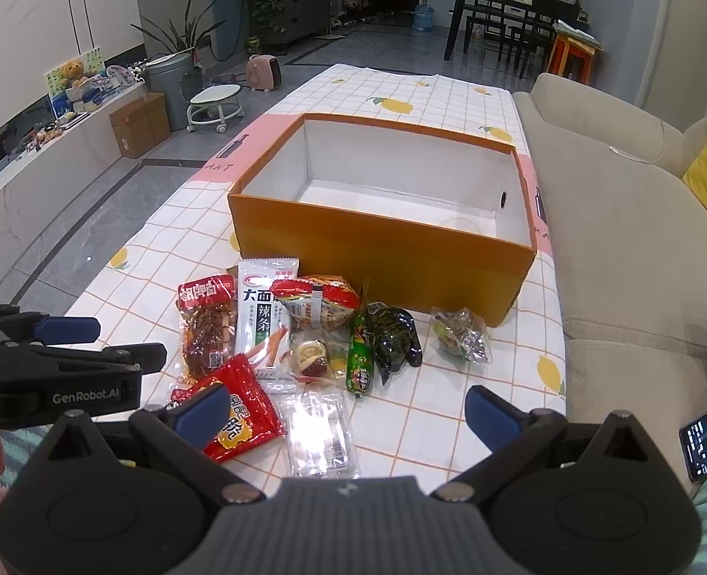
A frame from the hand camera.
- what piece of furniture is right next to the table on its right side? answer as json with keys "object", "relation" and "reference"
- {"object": "sofa", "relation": "next to", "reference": "table"}
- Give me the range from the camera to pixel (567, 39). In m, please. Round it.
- 1.71 m
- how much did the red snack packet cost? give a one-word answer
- unknown
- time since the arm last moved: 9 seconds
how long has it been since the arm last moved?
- 9 seconds
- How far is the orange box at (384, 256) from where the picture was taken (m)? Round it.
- 0.32 m
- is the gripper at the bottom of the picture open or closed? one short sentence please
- the gripper is open.
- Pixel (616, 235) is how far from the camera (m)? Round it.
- 0.49 m
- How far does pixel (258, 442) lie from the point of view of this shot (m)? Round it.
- 0.28 m
